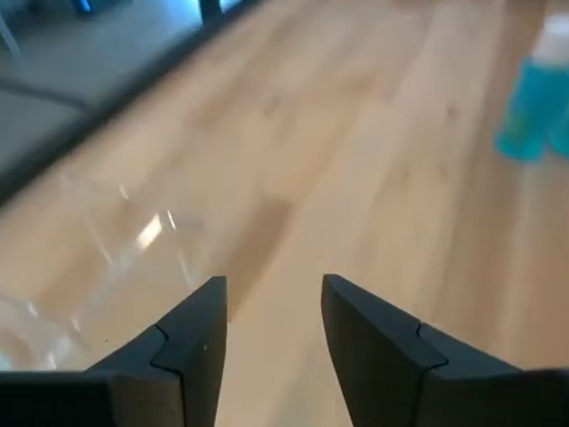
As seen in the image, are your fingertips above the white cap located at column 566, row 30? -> No.
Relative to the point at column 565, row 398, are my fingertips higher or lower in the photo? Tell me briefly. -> In the photo, the fingertips appear higher than the point at column 565, row 398.
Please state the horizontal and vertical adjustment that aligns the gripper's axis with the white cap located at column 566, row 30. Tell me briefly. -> 17.6 cm right and 8.2 cm up in the tool frame.
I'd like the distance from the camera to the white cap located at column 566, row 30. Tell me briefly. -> About 21.9 cm.
